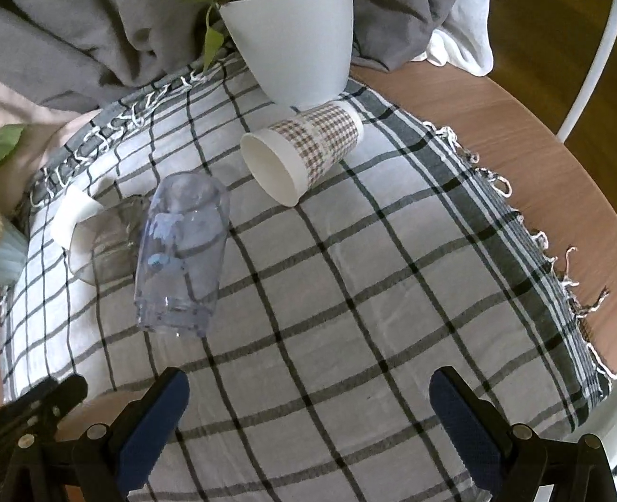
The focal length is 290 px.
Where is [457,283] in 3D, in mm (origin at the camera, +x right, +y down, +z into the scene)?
(117, 23, 207)

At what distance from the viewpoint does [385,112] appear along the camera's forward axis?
293mm

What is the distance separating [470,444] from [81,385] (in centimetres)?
20.9

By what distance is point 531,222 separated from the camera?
0.726 feet

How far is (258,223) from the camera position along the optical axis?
261 millimetres

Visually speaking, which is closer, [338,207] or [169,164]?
[338,207]

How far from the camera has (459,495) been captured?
135mm

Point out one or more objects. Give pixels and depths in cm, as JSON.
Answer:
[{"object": "checked cloth", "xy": [352, 338], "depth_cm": 20.4}]

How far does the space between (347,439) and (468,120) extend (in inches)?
13.84

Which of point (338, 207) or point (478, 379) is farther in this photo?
point (338, 207)

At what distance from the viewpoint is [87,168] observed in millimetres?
366

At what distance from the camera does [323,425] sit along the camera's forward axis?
0.180 m

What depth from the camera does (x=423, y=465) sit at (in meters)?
0.154

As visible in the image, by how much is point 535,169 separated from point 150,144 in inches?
19.10

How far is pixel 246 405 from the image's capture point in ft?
0.636

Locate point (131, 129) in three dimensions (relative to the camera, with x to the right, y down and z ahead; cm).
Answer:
(-27.7, -20.1, 37.7)

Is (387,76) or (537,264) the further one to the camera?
(387,76)

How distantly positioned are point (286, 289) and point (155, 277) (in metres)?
0.101
